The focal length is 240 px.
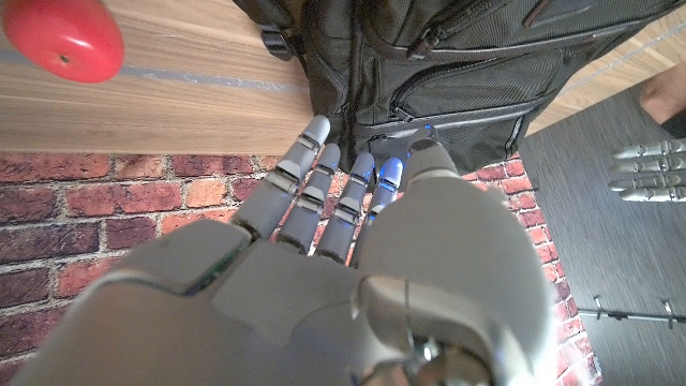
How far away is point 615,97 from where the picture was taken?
4.942 ft

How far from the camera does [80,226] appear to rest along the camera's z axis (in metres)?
0.471

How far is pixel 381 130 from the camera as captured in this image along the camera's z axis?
0.305 metres

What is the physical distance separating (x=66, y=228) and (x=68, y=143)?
0.504ft

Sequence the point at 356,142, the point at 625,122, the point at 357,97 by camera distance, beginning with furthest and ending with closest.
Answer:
1. the point at 625,122
2. the point at 356,142
3. the point at 357,97

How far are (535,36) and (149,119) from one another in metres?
0.563

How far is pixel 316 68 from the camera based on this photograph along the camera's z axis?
25.3 cm

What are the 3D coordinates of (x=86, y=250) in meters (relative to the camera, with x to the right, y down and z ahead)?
(-0.513, 0.089, 0.468)

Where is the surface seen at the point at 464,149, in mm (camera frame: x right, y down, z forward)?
(196, -80, 398)

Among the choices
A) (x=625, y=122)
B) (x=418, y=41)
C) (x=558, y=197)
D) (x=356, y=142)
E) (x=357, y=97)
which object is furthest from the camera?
(x=558, y=197)

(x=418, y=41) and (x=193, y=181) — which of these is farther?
(x=193, y=181)

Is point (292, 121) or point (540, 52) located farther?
point (292, 121)

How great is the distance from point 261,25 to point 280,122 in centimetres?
23.8

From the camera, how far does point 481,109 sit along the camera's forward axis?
0.327m

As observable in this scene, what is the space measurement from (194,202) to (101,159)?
7.45 inches

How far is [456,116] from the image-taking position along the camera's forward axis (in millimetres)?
324

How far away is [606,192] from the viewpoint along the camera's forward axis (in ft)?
5.086

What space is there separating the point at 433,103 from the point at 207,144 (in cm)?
47.9

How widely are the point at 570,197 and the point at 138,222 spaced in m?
2.360

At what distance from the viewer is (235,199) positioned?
593 mm

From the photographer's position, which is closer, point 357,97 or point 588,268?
point 357,97

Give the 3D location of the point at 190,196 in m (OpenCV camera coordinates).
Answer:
(-0.366, -0.010, 0.555)

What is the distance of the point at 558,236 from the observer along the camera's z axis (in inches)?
69.88
